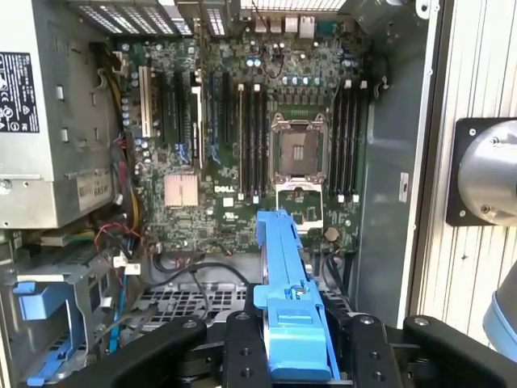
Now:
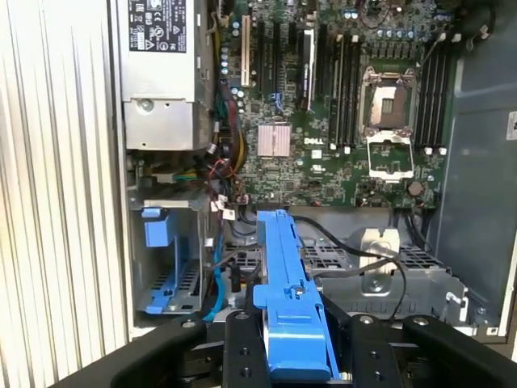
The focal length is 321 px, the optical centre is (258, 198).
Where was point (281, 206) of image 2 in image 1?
[195, 254]
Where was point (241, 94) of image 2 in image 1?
[145, 144]
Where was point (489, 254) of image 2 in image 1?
[386, 314]
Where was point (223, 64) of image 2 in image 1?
[124, 115]
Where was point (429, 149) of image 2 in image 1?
[341, 197]
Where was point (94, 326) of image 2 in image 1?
hidden
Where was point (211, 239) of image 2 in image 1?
[109, 298]
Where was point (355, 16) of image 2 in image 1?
[258, 63]
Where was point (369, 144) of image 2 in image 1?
[279, 192]
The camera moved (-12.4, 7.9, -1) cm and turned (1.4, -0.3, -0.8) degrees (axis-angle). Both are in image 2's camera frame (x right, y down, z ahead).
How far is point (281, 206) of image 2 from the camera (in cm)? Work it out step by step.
In image 1: (195, 254)
Lens distortion: small
Without the rotation = (195, 254) rotated by (-1.4, 0.3, 0.8) degrees = (196, 261)
Disparity in x = 196 - 281 = -85 px
Pixels from centre = 196 - 258 = -62 px
Depth = (focal length * move right - pixels from centre * move ahead) / disparity = (321 * (-12.4) - (-62) * (-1)) / (-85) = (-3980.4 - 62) / (-85) = -4042.4 / (-85) = 47.6 cm
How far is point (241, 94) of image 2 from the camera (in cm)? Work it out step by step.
In image 1: (145, 144)
Lens distortion: small
Without the rotation = (145, 144) rotated by (-1.4, 0.3, 0.8) degrees = (148, 151)
Disparity in x = 148 - 241 = -93 px
Pixels from centre = 148 - 258 = -110 px
Depth = (focal length * move right - pixels from centre * move ahead) / disparity = (321 * (-12.4) - (-110) * (-1)) / (-93) = (-3980.4 - 110) / (-93) = -4090.4 / (-93) = 44.0 cm
